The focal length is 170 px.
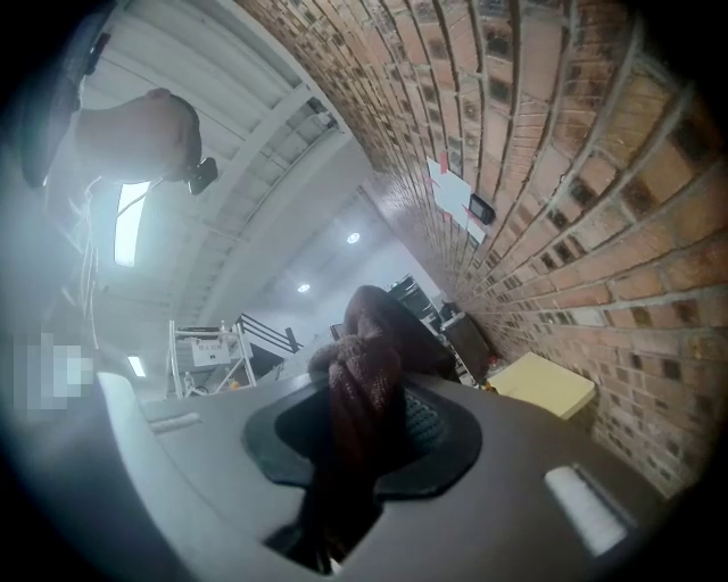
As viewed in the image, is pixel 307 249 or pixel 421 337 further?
pixel 307 249

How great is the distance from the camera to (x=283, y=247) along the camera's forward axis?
5.228 ft

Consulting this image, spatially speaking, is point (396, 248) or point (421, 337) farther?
point (396, 248)

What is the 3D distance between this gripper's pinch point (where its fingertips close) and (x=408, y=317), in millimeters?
47

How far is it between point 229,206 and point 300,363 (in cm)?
217.6

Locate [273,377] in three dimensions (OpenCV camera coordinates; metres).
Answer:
(-1.610, 1.673, 2.604)

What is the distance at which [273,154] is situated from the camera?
3.807 ft

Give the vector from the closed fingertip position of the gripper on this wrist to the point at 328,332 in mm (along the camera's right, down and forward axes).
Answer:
(-457, 570, 1997)

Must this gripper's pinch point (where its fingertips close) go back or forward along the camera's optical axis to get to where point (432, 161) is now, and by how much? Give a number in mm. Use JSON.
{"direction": "forward", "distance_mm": 404}

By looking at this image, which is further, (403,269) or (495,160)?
(403,269)

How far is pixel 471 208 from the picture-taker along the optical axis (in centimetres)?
50.2

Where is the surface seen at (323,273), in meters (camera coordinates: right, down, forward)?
(-1.656, -0.401, 6.785)

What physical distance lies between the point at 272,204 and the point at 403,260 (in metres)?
5.255

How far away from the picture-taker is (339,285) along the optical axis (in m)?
6.729

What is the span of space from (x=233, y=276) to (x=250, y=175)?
1016 millimetres

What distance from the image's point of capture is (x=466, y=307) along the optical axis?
2.279 meters

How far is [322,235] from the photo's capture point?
6.257 m

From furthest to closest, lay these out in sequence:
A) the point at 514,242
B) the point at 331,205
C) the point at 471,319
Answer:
the point at 471,319
the point at 331,205
the point at 514,242

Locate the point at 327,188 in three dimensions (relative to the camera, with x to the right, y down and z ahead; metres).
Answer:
(-0.314, -0.792, 1.307)

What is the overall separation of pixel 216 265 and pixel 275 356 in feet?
12.037

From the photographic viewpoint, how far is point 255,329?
169.36 inches

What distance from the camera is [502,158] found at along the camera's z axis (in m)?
0.252

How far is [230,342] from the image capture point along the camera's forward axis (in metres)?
1.268

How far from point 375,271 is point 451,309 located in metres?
3.554

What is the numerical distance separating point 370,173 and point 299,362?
2551 mm

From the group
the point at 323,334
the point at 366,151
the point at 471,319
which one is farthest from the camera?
the point at 471,319

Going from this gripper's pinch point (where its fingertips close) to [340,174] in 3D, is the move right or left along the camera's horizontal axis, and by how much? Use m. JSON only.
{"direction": "left", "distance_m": 0.190}
